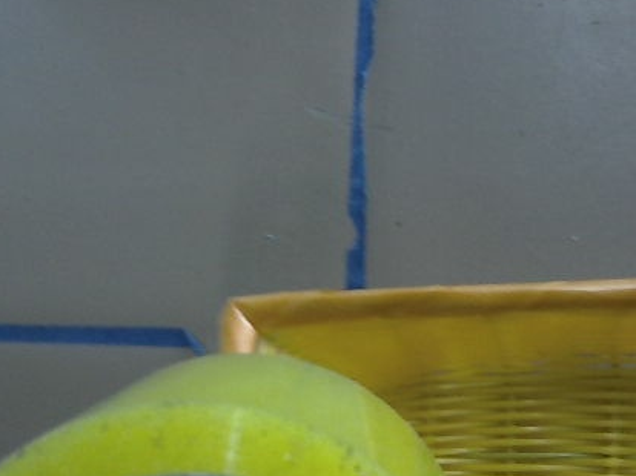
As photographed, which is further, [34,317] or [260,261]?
[34,317]

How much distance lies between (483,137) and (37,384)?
268mm

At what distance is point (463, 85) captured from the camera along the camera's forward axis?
352 millimetres

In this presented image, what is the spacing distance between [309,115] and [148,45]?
111 mm

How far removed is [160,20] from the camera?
41.7 centimetres

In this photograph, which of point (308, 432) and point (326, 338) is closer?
point (308, 432)

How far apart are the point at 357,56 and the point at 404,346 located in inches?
6.45

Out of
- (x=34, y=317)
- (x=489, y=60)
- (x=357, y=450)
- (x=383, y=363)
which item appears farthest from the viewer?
(x=34, y=317)

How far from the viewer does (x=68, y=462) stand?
114mm

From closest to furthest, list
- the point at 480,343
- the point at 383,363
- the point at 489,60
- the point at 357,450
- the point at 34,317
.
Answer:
the point at 357,450, the point at 480,343, the point at 383,363, the point at 489,60, the point at 34,317

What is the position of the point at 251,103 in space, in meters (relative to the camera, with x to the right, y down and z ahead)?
(-0.036, -0.073, 0.387)

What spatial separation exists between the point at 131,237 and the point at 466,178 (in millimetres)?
182

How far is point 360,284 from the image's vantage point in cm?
34.9

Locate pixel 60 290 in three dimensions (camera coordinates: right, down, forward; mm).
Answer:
(-139, 29, 401)

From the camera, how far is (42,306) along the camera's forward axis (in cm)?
40.3

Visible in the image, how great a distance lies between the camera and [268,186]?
0.375m

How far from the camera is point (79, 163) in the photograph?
41.4cm

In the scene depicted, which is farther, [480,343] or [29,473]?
[480,343]

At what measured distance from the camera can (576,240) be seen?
321mm

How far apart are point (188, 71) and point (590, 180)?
0.225 meters

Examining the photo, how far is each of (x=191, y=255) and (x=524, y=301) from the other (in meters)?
0.189

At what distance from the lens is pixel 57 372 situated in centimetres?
39.2

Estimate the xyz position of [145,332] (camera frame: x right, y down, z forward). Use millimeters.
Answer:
(-90, 49, 380)
